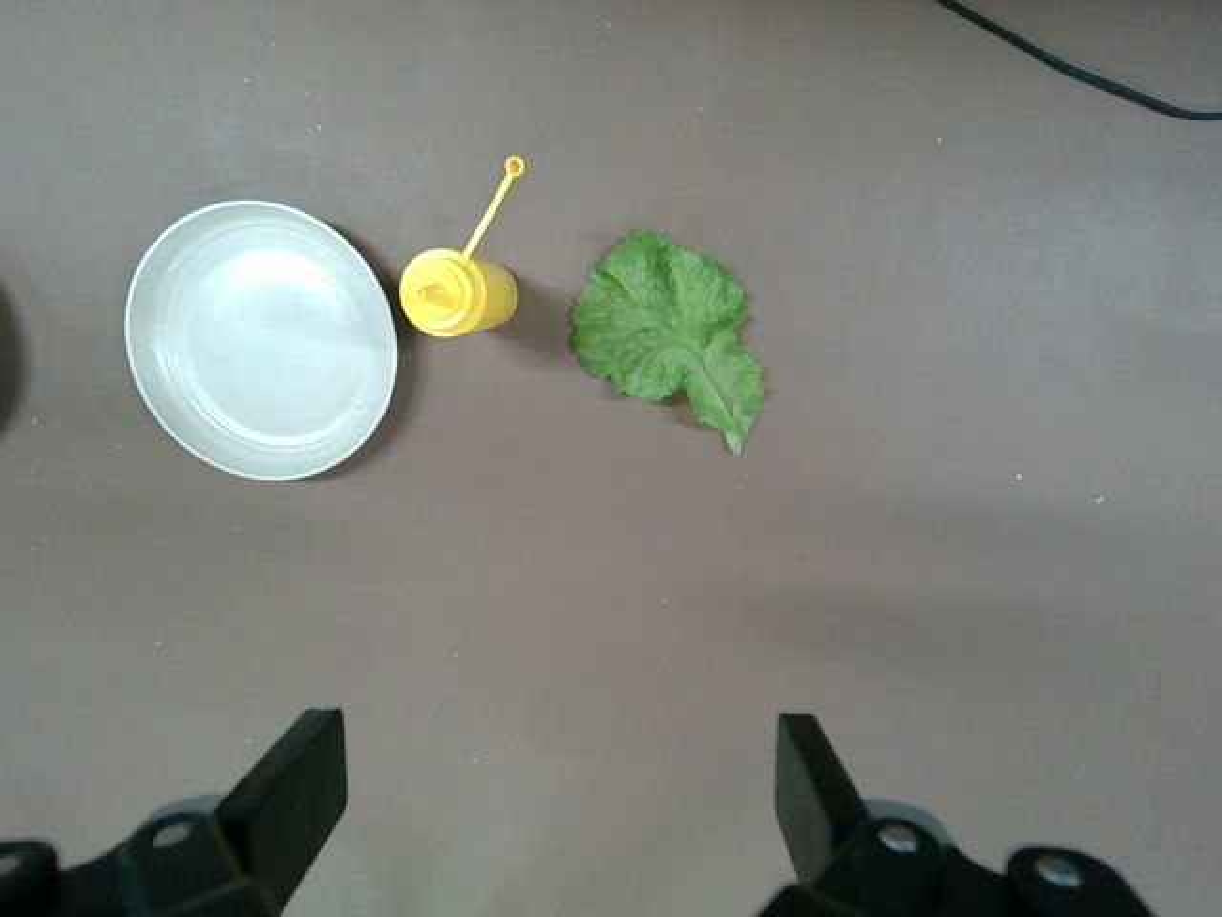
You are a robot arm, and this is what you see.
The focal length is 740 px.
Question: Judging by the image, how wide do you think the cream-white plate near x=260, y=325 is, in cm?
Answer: 19.6 cm

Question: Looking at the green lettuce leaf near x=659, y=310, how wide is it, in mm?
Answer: 141 mm

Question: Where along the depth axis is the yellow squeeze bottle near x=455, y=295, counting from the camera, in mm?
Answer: 389 mm

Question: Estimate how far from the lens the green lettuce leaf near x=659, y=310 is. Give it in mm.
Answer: 520 mm

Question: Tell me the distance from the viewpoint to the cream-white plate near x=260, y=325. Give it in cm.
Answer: 54.2 cm

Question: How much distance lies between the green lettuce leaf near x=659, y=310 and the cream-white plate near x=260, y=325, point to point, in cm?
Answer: 29.3 cm

